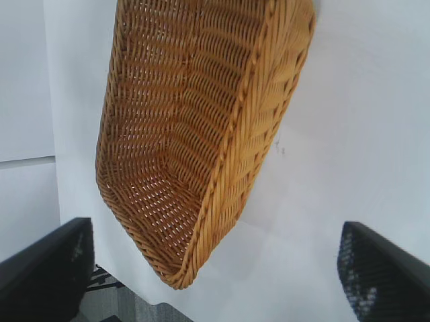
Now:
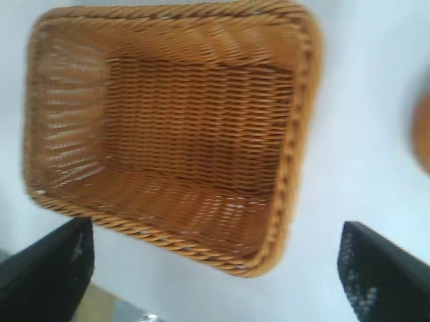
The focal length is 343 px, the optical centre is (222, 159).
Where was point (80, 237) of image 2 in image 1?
on the gripper
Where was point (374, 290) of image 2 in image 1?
on the gripper
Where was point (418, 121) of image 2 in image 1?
out of view
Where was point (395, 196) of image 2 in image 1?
out of view
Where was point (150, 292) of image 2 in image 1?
out of view
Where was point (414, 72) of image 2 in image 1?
out of view
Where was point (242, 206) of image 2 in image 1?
hidden
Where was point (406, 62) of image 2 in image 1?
out of view
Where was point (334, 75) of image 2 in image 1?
out of view
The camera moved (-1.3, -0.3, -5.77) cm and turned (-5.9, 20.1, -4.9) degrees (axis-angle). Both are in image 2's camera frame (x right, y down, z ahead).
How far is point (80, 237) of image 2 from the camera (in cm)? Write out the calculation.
In image 1: it moves with the camera, so can't triangulate
Depth by eye ≈ 10.9 cm
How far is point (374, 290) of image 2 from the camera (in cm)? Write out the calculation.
In image 1: it moves with the camera, so can't triangulate
Depth by eye ≈ 10.0 cm
